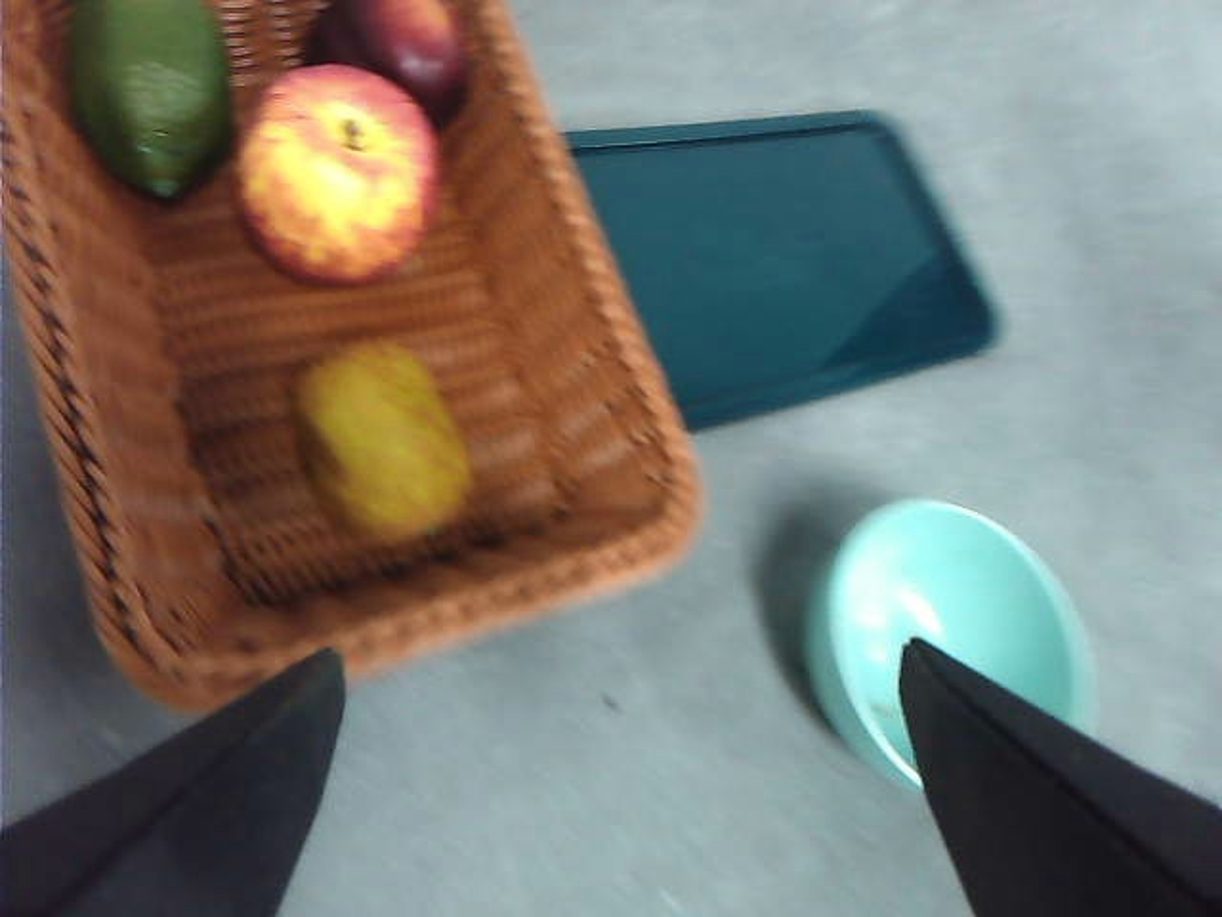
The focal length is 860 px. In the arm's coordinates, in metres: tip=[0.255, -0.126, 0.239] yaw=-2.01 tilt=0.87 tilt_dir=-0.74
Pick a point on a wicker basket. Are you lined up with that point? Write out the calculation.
Wicker basket: at (167, 339)
Going straight down, the gripper lands at: (429, 807)
Offset right in the image ~ -0.114 m
Offset up in the image ~ 0.155 m
Image right, in the arm's axes = (cos(yaw), sin(yaw)) = (cos(-2.01), sin(-2.01)) = (-0.425, -0.905)
Image up, in the arm's axes = (-sin(yaw), cos(yaw)) = (0.905, -0.425)
Move = offset right * image right + offset up * image up = -0.114 * (-0.425, -0.905) + 0.155 * (0.905, -0.425) = (0.189, 0.037) m
New position = tip + move = (0.255, -0.126) + (0.189, 0.037) = (0.444, -0.089) m
Length of the move = sqrt(0.189**2 + 0.037**2) = 0.193 m
Lined up (within 0.02 m)? 0.193 >= 0.02, so no
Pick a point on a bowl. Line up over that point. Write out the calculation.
Bowl: at (927, 568)
Going straight down, the gripper lands at: (429, 807)
Offset right in the image ~ 0.218 m
Offset up in the image ~ 0.108 m
Image right, in the arm's axes = (cos(yaw), sin(yaw)) = (cos(-2.01), sin(-2.01)) = (-0.425, -0.905)
Image up, in the arm's axes = (-sin(yaw), cos(yaw)) = (0.905, -0.425)
Move = offset right * image right + offset up * image up = 0.218 * (-0.425, -0.905) + 0.108 * (0.905, -0.425) = (0.005, -0.243) m
New position = tip + move = (0.255, -0.126) + (0.005, -0.243) = (0.260, -0.369) m
Length of the move = sqrt(0.005**2 + (-0.243)**2) = 0.243 m
Already lined up (within 0.02 m)? 0.243 >= 0.02, so no
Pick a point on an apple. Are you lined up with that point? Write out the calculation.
Apple: at (337, 157)
Going straight down, the gripper lands at: (429, 807)
Offset right in the image ~ -0.062 m
Offset up in the image ~ 0.196 m
Image right, in the arm's axes = (cos(yaw), sin(yaw)) = (cos(-2.01), sin(-2.01)) = (-0.425, -0.905)
Image up, in the arm's axes = (-sin(yaw), cos(yaw)) = (0.905, -0.425)
Move = offset right * image right + offset up * image up = -0.062 * (-0.425, -0.905) + 0.196 * (0.905, -0.425) = (0.204, -0.027) m
New position = tip + move = (0.255, -0.126) + (0.204, -0.027) = (0.459, -0.153) m
Length of the move = sqrt(0.204**2 + (-0.027)**2) = 0.206 m
Lined up (within 0.02 m)? 0.206 >= 0.02, so no
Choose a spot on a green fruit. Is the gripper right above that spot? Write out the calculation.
Green fruit: at (146, 58)
Going straight down, the gripper lands at: (429, 807)
Offset right in the image ~ -0.130 m
Offset up in the image ~ 0.229 m
Image right, in the arm's axes = (cos(yaw), sin(yaw)) = (cos(-2.01), sin(-2.01)) = (-0.425, -0.905)
Image up, in the arm's axes = (-sin(yaw), cos(yaw)) = (0.905, -0.425)
Move = offset right * image right + offset up * image up = -0.130 * (-0.425, -0.905) + 0.229 * (0.905, -0.425) = (0.262, 0.020) m
New position = tip + move = (0.255, -0.126) + (0.262, 0.020) = (0.517, -0.106) m
Length of the move = sqrt(0.262**2 + 0.020**2) = 0.263 m
Lined up (within 0.02 m)? 0.263 >= 0.02, so no
